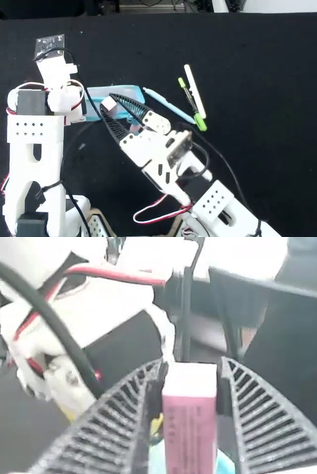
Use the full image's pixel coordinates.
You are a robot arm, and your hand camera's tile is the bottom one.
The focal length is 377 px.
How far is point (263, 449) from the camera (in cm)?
8.9
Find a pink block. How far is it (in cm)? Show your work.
Pixel: (190, 441)
Opposite edges: (163, 434), (216, 434)
Apparent size = 216 - 163 = 53 px
Physical size ~ 1.8 cm
Depth = focal length * physical size / apparent size = 377 * 1.8 / 53 = 12.8 cm
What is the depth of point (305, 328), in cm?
74.9
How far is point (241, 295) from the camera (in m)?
0.856
